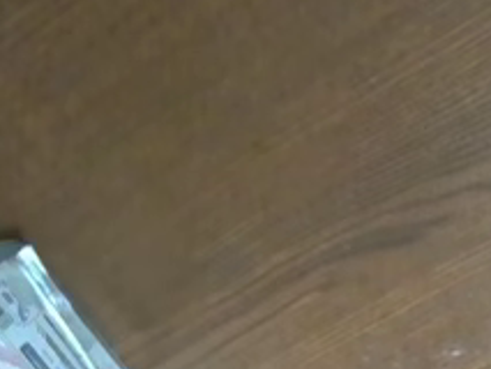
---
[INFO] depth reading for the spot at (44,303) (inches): 14.2
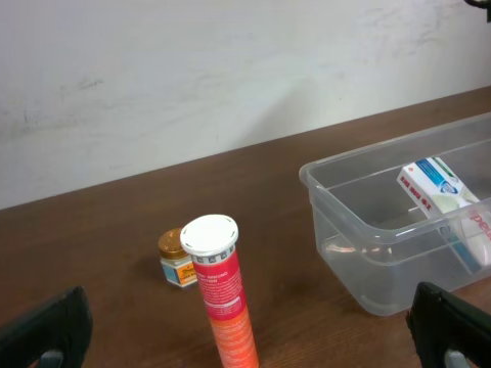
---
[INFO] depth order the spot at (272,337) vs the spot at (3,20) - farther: spot at (3,20)
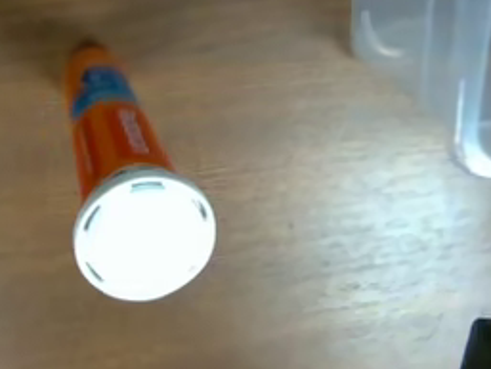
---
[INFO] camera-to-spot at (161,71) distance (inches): 10.7
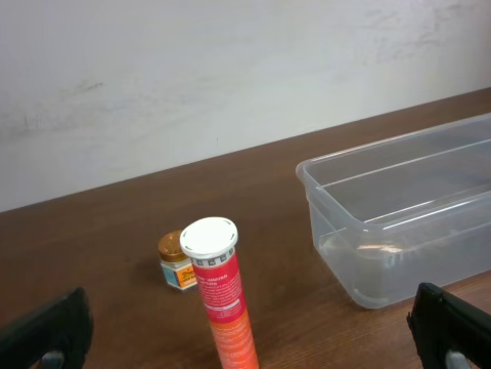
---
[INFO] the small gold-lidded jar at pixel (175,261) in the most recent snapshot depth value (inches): 13.1
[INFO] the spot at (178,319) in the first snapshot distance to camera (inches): 14.6
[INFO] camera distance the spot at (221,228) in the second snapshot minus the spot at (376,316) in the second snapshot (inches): -3.8
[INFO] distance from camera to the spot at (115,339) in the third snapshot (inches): 12.9
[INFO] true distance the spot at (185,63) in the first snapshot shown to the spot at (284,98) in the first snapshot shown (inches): 1.9
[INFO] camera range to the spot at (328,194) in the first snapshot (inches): 13.5
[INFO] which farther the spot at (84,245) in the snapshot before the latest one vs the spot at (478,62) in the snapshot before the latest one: spot at (478,62) in the snapshot before the latest one
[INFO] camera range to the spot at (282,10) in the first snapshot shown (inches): 13.0
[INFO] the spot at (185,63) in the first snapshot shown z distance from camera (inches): 13.5
